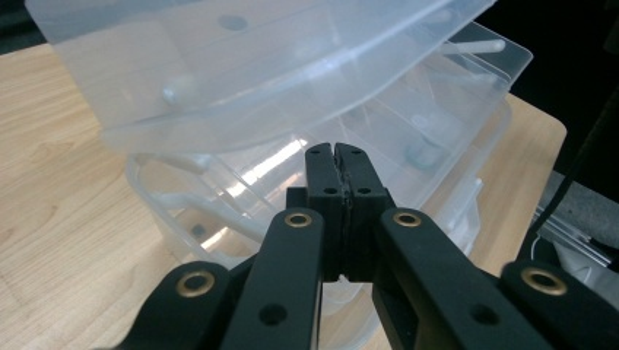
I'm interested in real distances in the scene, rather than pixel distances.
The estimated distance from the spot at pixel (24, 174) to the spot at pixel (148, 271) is 16.0 cm.
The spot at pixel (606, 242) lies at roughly 120.6 cm from the camera.
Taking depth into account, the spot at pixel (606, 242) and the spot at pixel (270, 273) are 164.3 cm apart.
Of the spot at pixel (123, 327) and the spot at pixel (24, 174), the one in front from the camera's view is the spot at pixel (123, 327).
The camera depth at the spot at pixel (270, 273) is 6.0 cm.
